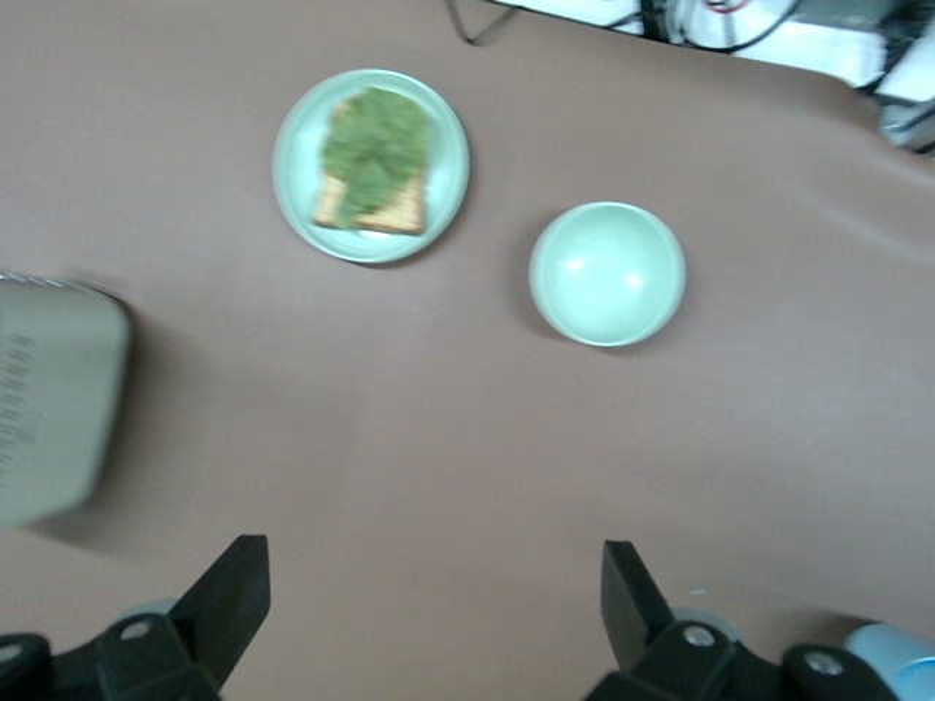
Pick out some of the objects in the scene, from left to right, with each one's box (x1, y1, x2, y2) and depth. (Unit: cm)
1. mint green plate: [273, 70, 469, 263]; 59.1 cm
2. bread slice: [313, 101, 427, 235]; 57.7 cm
3. green lettuce: [321, 88, 431, 228]; 56.9 cm
4. mint green bowl: [529, 202, 685, 346]; 57.4 cm
5. light blue cup: [844, 624, 935, 701]; 48.1 cm

